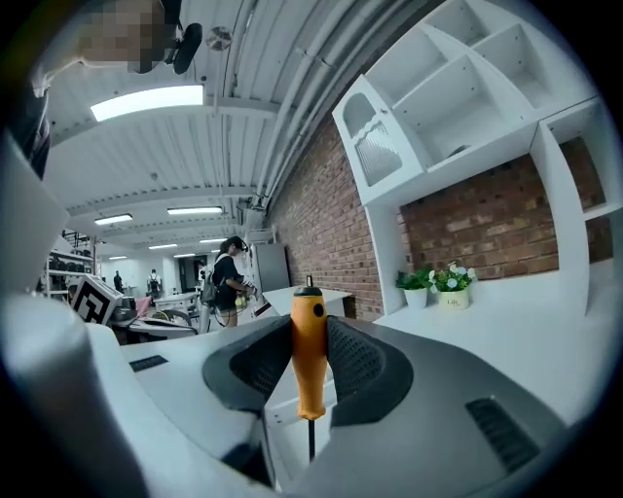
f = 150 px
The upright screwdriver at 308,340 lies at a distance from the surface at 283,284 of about 7.9 feet.
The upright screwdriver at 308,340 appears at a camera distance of 0.3 feet.
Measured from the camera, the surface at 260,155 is 6.8 feet away.
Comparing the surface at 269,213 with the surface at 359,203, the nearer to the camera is the surface at 359,203.
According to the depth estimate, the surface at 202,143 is 5.0 feet from the camera.
